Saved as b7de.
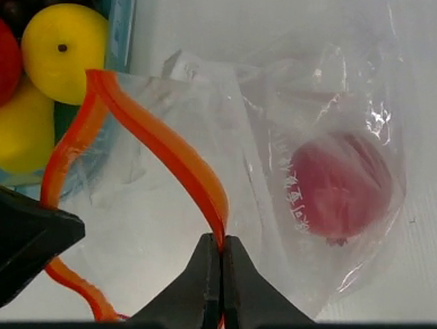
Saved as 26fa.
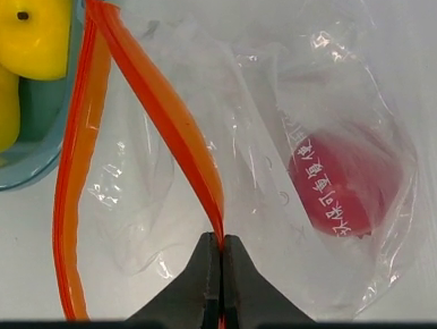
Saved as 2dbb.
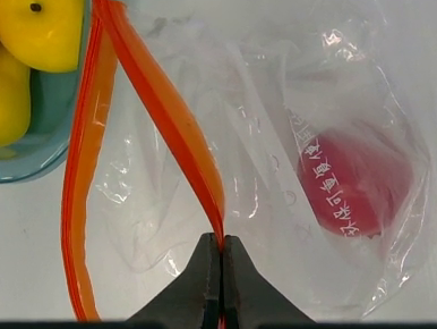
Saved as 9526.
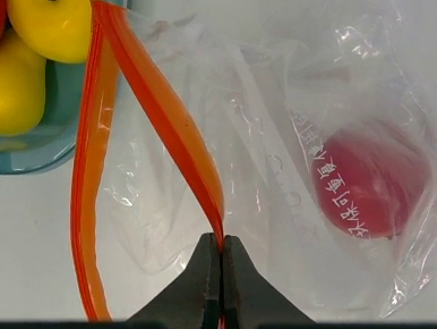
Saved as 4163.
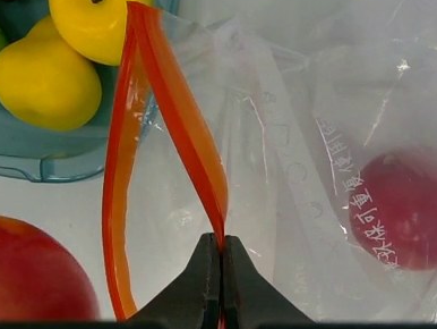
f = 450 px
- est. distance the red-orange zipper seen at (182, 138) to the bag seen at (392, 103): 9 inches
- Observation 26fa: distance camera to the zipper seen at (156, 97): 5 inches
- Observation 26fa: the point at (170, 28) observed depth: 14 inches
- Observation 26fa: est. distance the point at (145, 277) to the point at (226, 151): 5 inches
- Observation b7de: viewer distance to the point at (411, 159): 14 inches
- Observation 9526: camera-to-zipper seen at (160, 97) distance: 5 inches
